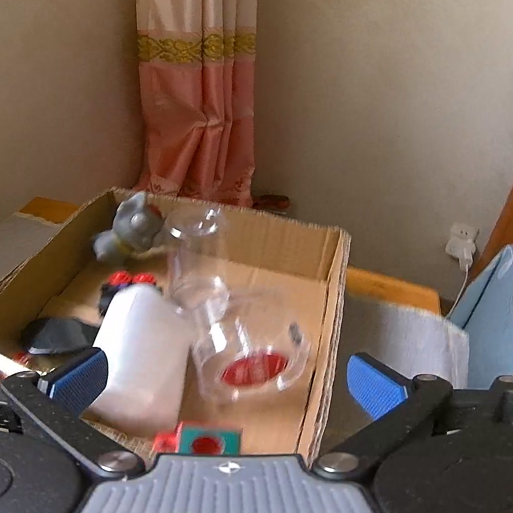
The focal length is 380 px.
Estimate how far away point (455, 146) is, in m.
0.811
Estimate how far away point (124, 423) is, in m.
0.201
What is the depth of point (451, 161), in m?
0.837
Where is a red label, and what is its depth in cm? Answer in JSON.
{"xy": [257, 369], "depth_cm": 22.9}
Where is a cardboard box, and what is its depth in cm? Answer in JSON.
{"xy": [298, 259], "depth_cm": 36.2}
